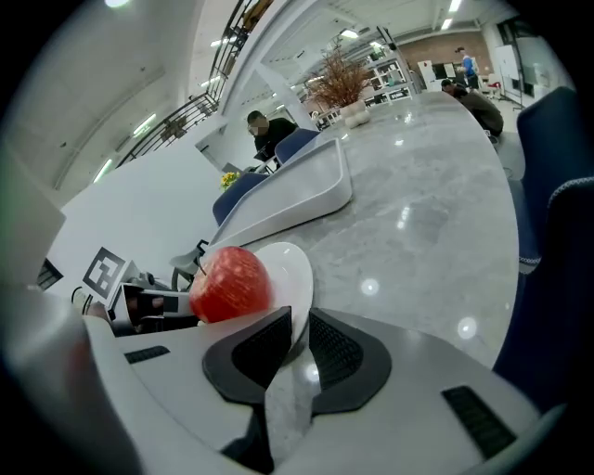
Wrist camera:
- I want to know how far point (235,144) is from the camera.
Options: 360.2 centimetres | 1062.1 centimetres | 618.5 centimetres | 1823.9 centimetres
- 360.2 centimetres
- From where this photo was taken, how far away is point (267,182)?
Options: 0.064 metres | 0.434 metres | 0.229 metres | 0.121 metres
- 0.434 metres
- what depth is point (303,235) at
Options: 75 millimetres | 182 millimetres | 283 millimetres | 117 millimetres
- 182 millimetres
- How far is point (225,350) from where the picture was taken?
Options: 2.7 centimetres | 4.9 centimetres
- 4.9 centimetres
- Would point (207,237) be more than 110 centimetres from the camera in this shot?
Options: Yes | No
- Yes
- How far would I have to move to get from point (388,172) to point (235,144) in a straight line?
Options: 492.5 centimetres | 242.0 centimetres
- 492.5 centimetres
